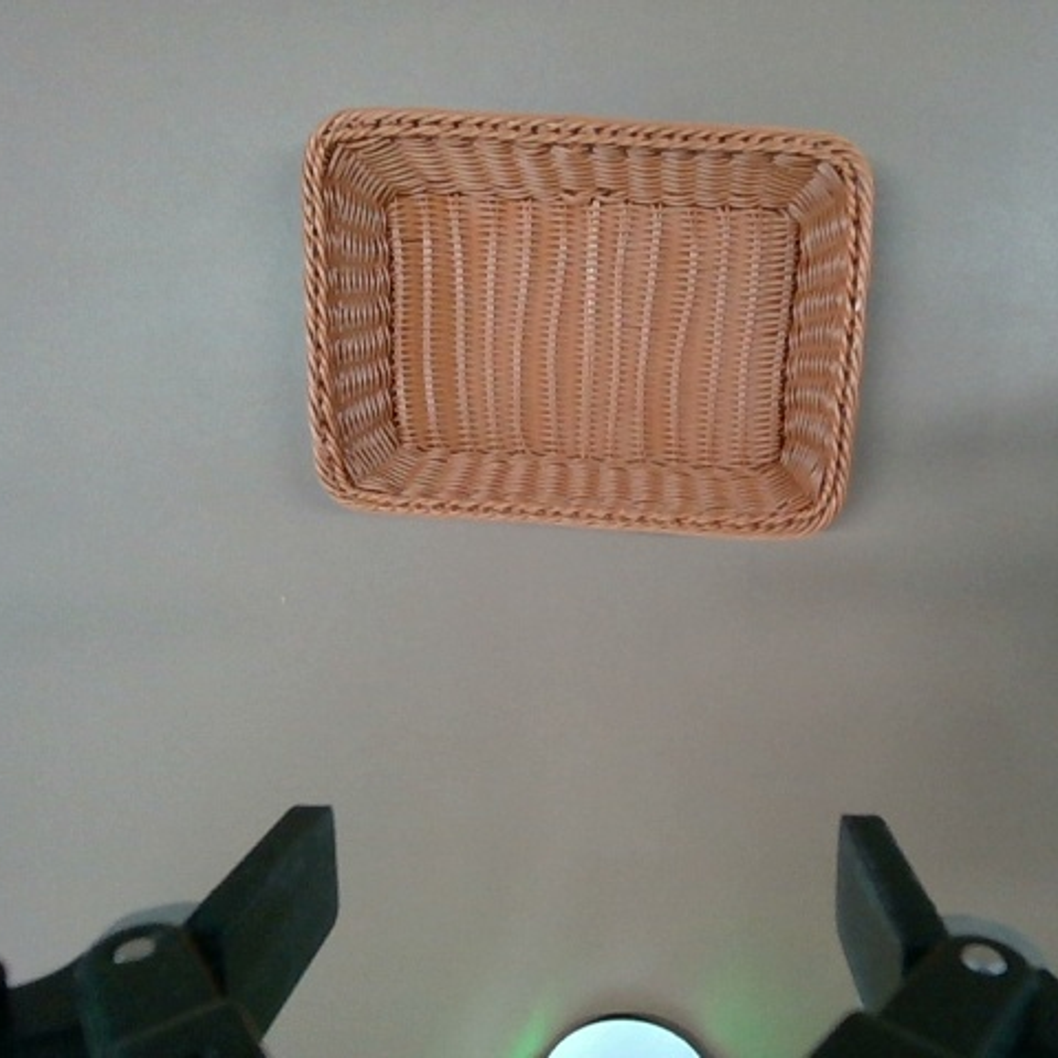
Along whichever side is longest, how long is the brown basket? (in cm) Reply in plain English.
Around 35 centimetres long.
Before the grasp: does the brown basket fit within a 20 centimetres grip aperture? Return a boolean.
False
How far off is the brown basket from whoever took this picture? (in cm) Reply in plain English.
The brown basket sits about 51 centimetres away.
